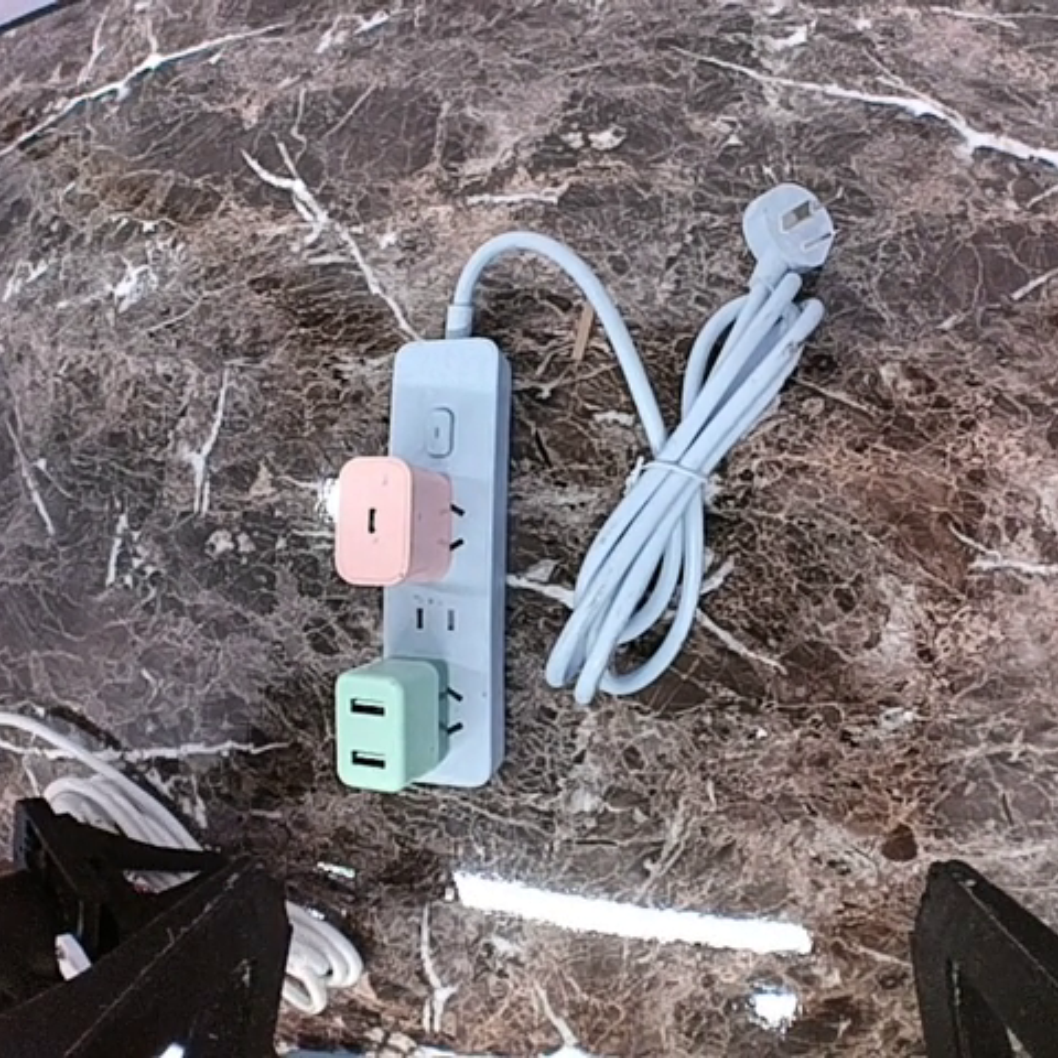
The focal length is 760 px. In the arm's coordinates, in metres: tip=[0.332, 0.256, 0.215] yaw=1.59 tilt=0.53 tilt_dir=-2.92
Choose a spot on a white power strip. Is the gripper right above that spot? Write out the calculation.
White power strip: pixel (452, 391)
Where the gripper would land: (665, 696)
Offset right in the picture ≈ -0.079 m
Offset up in the picture ≈ 0.120 m
Picture right, in the arm's axes = (cos(yaw), sin(yaw)) = (cos(1.59), sin(1.59)) = (-0.019, 1.000)
Picture up, in the arm's axes = (-sin(yaw), cos(yaw)) = (-1.000, -0.019)
Move = offset right * picture right + offset up * picture up = -0.079 * (-0.019, 1.000) + 0.120 * (-1.000, -0.019) = (-0.118, -0.081) m
Goal = tip + move = (0.332, 0.256) + (-0.118, -0.081) = (0.214, 0.175) m
Length of the move = sqrt((-0.118)^2 + (-0.081)^2) = 0.143 m
Lined up (within 0.02 m)? 0.143 >= 0.02, so no
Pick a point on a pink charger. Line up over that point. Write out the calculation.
Pink charger: pixel (393, 505)
Where the gripper would land: (665, 696)
Offset right in the picture ≈ -0.085 m
Offset up in the picture ≈ 0.071 m
Picture right, in the arm's axes = (cos(yaw), sin(yaw)) = (cos(1.59), sin(1.59)) = (-0.019, 1.000)
Picture up, in the arm's axes = (-sin(yaw), cos(yaw)) = (-1.000, -0.019)
Move = offset right * picture right + offset up * picture up = -0.085 * (-0.019, 1.000) + 0.071 * (-1.000, -0.019) = (-0.069, -0.086) m
Goal = tip + move = (0.332, 0.256) + (-0.069, -0.086) = (0.263, 0.170) m
Length of the move = sqrt((-0.069)^2 + (-0.086)^2) = 0.110 m
Already lined up (within 0.02 m)? 0.110 >= 0.02, so no
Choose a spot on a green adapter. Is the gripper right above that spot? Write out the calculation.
Green adapter: pixel (393, 737)
Where the gripper would land: (665, 696)
Offset right in the picture ≈ -0.084 m
Offset up in the picture ≈ -0.004 m
Picture right, in the arm's axes = (cos(yaw), sin(yaw)) = (cos(1.59), sin(1.59)) = (-0.019, 1.000)
Picture up, in the arm's axes = (-sin(yaw), cos(yaw)) = (-1.000, -0.019)
Move = offset right * picture right + offset up * picture up = -0.084 * (-0.019, 1.000) + (-0.004) * (-1.000, -0.019) = (0.006, -0.084) m
Goal = tip + move = (0.332, 0.256) + (0.006, -0.084) = (0.338, 0.172) m
Length of the move = sqrt(0.006^2 + (-0.084)^2) = 0.084 m
Lined up (within 0.02 m)? 0.084 >= 0.02, so no
